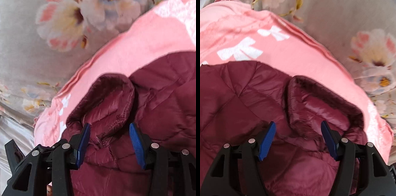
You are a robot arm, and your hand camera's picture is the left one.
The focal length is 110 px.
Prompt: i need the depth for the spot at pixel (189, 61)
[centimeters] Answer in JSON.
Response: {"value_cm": 10.1}

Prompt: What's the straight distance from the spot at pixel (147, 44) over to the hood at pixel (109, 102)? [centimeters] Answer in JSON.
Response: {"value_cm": 16.1}

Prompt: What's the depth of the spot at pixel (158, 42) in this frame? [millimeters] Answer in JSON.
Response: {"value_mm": 181}

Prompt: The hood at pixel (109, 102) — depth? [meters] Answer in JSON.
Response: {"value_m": 0.227}

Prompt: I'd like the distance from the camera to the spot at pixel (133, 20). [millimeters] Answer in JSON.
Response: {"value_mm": 283}

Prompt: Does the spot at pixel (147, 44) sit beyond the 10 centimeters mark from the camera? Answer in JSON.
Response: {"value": true}

